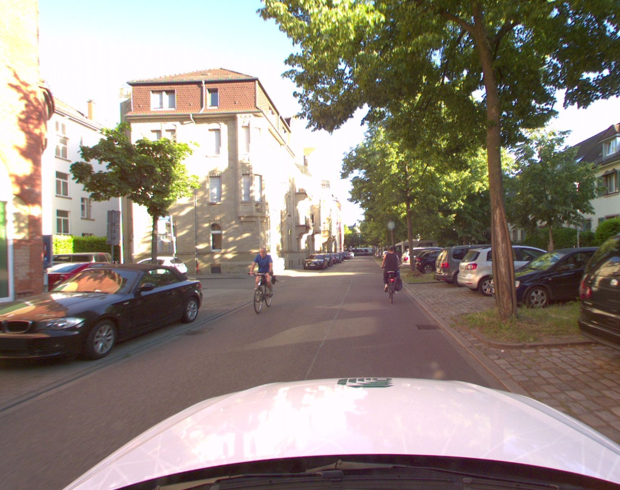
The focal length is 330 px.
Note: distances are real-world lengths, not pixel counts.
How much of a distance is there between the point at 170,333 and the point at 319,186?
4128 centimetres

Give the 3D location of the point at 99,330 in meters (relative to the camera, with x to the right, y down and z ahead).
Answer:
(-3.18, 1.31, 5.70)

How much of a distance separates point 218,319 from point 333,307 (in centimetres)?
293

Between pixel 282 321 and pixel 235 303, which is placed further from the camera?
pixel 235 303

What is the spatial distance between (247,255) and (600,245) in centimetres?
2365

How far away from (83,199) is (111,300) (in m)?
36.7

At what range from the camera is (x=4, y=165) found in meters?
8.57

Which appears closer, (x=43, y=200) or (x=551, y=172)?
(x=43, y=200)

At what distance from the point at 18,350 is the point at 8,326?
0.35 m

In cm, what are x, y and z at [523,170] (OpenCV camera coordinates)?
(936, -322, 1341)

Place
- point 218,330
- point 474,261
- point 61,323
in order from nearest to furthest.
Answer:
1. point 61,323
2. point 218,330
3. point 474,261

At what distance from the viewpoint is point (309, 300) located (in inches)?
433

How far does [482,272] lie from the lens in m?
9.91

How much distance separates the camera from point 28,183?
900cm

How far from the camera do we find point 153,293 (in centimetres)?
696

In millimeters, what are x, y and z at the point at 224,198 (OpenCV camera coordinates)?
(-6110, -3382, 26272)

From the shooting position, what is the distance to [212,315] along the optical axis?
362 inches

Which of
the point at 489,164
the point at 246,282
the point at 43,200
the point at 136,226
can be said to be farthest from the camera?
the point at 136,226

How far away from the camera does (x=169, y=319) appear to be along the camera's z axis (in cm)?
749

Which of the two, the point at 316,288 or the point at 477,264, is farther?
the point at 316,288

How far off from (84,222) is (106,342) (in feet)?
119

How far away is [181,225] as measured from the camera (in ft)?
87.3

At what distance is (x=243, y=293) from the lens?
1365 centimetres
